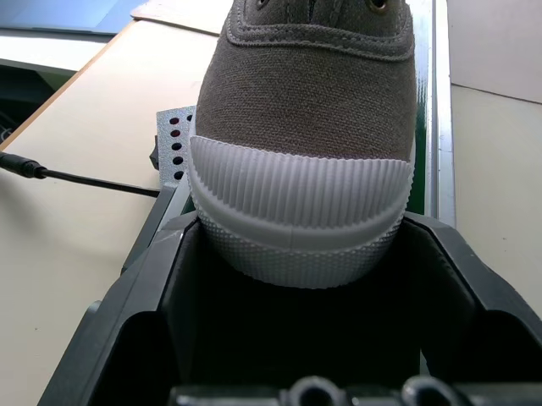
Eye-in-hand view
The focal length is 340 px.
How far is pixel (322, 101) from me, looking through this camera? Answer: Approx. 2.9 inches.
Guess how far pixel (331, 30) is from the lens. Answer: Approx. 2.9 inches.
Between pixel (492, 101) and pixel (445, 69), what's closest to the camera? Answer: Pixel (445, 69).
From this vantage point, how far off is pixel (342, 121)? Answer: Approx. 2.9 inches.
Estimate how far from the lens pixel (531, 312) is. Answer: Approx. 2.3 inches.
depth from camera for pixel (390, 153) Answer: Approx. 3.0 inches.
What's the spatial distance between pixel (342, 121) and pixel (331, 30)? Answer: Approx. 0.8 inches.
